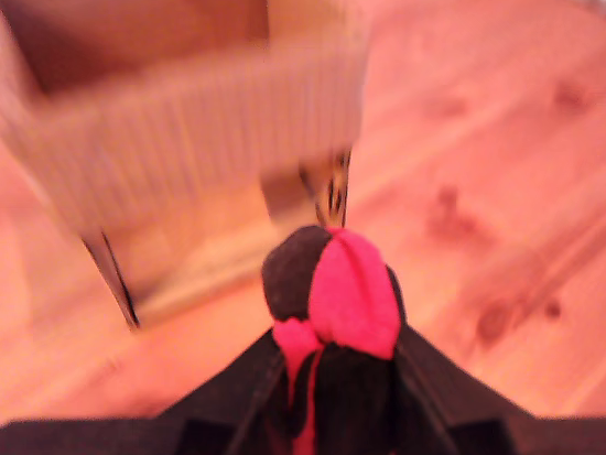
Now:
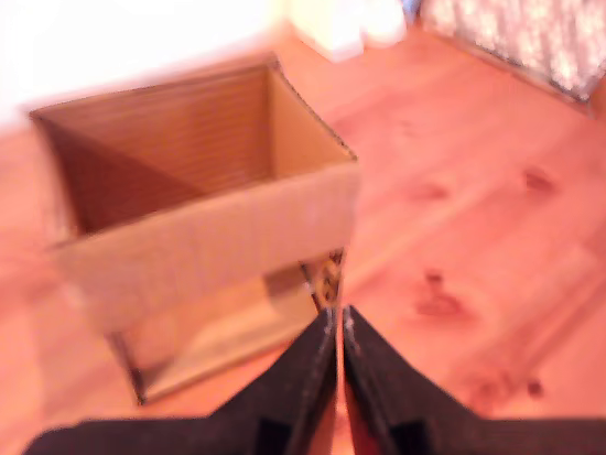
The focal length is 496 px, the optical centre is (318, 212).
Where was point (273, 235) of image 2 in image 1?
[266, 128]
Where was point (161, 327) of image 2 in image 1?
[153, 242]
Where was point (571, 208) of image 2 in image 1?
[602, 126]
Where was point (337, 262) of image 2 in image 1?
[341, 171]
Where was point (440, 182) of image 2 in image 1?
[459, 96]
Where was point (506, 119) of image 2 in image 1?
[534, 31]
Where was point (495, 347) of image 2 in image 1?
[512, 268]
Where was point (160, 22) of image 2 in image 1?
out of view
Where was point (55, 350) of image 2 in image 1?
[44, 265]
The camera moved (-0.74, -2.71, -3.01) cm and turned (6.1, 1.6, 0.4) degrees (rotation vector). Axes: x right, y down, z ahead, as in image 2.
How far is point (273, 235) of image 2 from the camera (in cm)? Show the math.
Match in image 1: (266, 128)
Lens distortion: small
Corrected for the turn = (266, 128) rotated by (-6.1, -1.6, -0.4) degrees = (252, 182)
Parallax in y = 182 − 235 = -53 px
Pixels from centre = 182 − 212 = -30 px
Depth = (focal length × move down − pixels from centre × move ahead) ÷ parallax = (496 × (-2.71) − (-30) × (-3.01)) ÷ (-53) = (-1344.16 − 90.3) ÷ (-53) = -1434.46 ÷ (-53) = 27.1 cm
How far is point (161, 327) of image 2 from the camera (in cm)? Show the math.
Match in image 1: (153, 242)
Lens distortion: small
Corrected for the turn = (153, 242) rotated by (-6.1, -1.6, -0.4) degrees = (136, 297)
Parallax in y = 297 − 327 = -30 px
Pixels from centre = 297 − 212 = 85 px
Depth = (focal length × move down − pixels from centre × move ahead) ÷ parallax = (496 × (-2.71) − 85 × (-3.01)) ÷ (-30) = (-1344.16 − (-255.85)) ÷ (-30) = -1088.31 ÷ (-30) = 36.3 cm
